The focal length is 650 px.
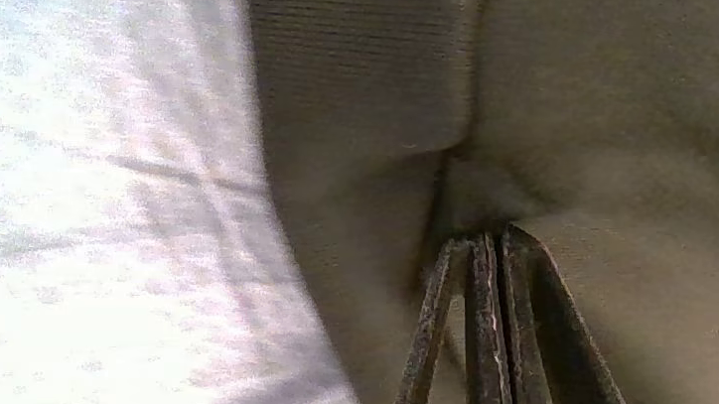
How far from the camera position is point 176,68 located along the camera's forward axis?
0.534ft

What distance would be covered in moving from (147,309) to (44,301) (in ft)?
0.08

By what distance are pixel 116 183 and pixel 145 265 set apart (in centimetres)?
2.3

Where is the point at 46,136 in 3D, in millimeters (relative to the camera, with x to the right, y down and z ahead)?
(-71, -14, 160)

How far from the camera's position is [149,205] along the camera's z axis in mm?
173

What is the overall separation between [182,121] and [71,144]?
0.03 metres

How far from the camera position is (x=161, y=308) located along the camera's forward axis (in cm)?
18.1

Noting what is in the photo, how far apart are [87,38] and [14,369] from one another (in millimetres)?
87

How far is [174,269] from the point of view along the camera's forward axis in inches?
7.06

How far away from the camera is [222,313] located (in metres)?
0.19

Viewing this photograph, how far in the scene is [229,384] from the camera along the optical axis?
7.59 inches

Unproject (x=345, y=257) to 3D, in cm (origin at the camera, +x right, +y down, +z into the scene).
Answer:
(-0.3, 1.5, 16.9)

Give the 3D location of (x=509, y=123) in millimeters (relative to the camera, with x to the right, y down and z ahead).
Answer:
(39, -20, 168)

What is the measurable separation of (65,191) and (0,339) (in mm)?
42

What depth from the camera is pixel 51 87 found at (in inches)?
6.16

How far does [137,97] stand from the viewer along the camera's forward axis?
0.533 feet

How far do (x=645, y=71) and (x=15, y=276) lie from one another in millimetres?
168

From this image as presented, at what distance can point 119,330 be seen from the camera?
0.18 meters
